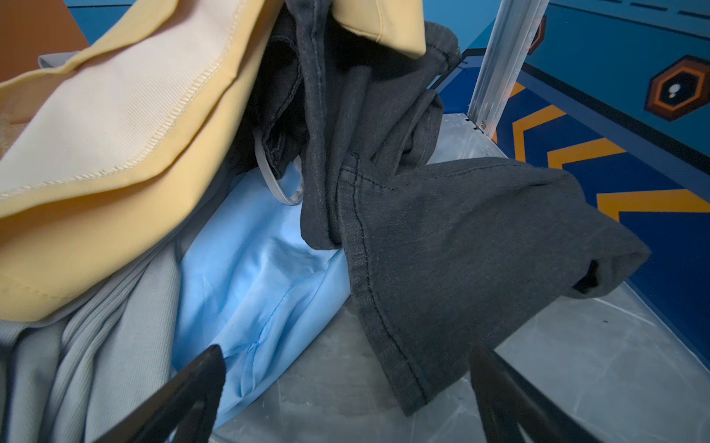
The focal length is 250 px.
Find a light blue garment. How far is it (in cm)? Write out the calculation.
Pixel: (264, 289)
Edge pixels: (186, 252), (300, 353)
Apparent size = √((300 − 186)² + (353 − 252)²) = 152 px
True size ≈ 9.9 cm
Distance from the camera = focal length × true size / apparent size = 250 × 9.9 / 152 = 16.3 cm
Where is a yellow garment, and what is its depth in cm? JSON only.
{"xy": [80, 226], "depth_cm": 12.4}
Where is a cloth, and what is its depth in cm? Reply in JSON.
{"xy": [472, 239], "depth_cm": 18.7}
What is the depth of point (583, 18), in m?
0.28
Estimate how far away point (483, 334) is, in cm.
14.5
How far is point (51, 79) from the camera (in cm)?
14.9
